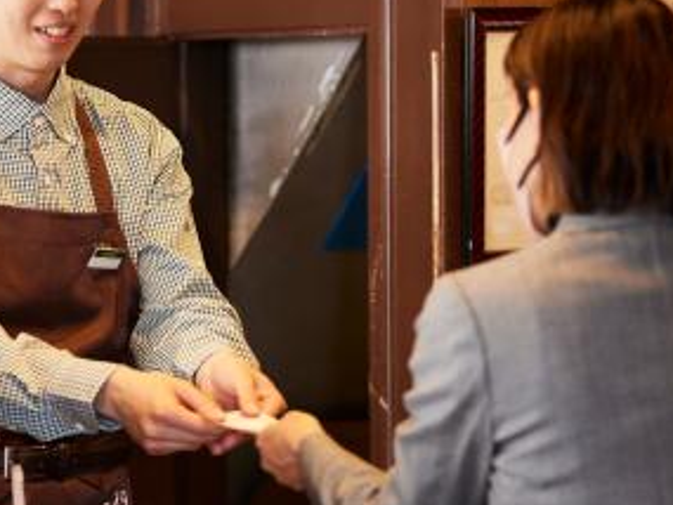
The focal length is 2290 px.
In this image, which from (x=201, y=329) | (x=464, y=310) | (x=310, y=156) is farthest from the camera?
(x=310, y=156)

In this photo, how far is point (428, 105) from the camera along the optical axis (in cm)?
534

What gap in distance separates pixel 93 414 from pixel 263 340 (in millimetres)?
3409

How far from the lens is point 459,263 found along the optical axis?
209 inches

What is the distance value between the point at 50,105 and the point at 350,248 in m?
3.07

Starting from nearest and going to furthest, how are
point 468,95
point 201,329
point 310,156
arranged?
point 201,329, point 468,95, point 310,156

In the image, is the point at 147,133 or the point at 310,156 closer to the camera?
the point at 147,133

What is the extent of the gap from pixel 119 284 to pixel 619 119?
4.69ft

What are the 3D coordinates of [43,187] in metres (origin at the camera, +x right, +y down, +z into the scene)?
(-0.45, -0.10, 3.46)

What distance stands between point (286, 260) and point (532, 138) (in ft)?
13.7

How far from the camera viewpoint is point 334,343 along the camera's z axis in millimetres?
6601

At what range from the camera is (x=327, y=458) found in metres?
2.48

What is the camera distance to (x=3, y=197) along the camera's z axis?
3.42 metres

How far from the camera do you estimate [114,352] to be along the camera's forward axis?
350cm

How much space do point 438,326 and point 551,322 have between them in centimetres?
11

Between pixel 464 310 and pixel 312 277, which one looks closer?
pixel 464 310

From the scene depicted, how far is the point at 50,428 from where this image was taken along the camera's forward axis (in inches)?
124

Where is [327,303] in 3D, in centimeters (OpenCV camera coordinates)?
(-3, 15, 656)

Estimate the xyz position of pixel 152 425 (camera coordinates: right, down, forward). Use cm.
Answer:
(-24, 22, 292)

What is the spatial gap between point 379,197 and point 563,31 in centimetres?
318

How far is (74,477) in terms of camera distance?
134 inches

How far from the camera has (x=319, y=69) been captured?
6.05 metres

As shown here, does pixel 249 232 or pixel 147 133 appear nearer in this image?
pixel 147 133
